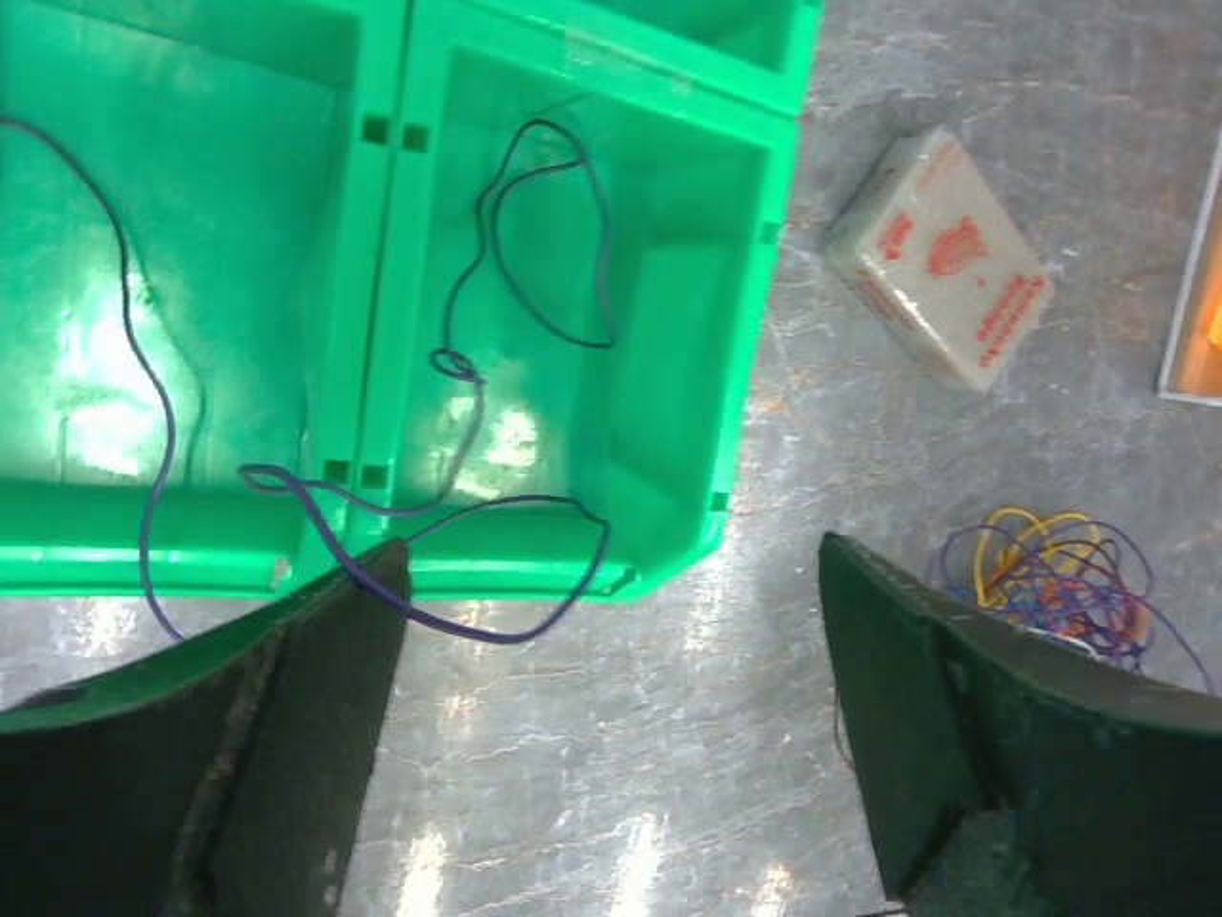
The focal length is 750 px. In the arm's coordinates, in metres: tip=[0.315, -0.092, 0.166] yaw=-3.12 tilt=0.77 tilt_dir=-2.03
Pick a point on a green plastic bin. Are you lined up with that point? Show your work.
Green plastic bin: pixel (631, 428)
Where the gripper would land if lowered vertically: (450, 439)
Gap right in the image ≈ 0.067 m
Gap up in the image ≈ 0.002 m
Image right, in the arm's axes = (cos(yaw), sin(yaw)) = (cos(-3.12), sin(-3.12)) = (-1.000, -0.022)
Image up, in the arm's axes = (-sin(yaw), cos(yaw)) = (0.022, -1.000)
Move = gap right · image right + gap up · image up = 0.067 · (-1.000, -0.022) + 0.002 · (0.022, -1.000) = (-0.067, -0.003) m
New position = tip + move = (0.315, -0.092) + (-0.067, -0.003) = (0.248, -0.095) m
Length of the move = √((-0.067)² + (-0.003)²) = 0.067 m
Lined up (within 0.02 m)? 0.067 ≥ 0.02, so no
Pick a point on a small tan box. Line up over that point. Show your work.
Small tan box: pixel (927, 243)
Where the gripper would land if lowered vertically: (450, 439)
Gap right in the image ≈ 0.206 m
Gap up in the image ≈ 0.077 m
Image right, in the arm's axes = (cos(yaw), sin(yaw)) = (cos(-3.12), sin(-3.12)) = (-1.000, -0.022)
Image up, in the arm's axes = (-sin(yaw), cos(yaw)) = (0.022, -1.000)
Move = gap right · image right + gap up · image up = 0.206 · (-1.000, -0.022) + 0.077 · (0.022, -1.000) = (-0.204, -0.082) m
New position = tip + move = (0.315, -0.092) + (-0.204, -0.082) = (0.111, -0.174) m
Length of the move = √((-0.204)² + (-0.082)²) = 0.220 m
Already lined up (within 0.02 m)? 0.220 ≥ 0.02, so no
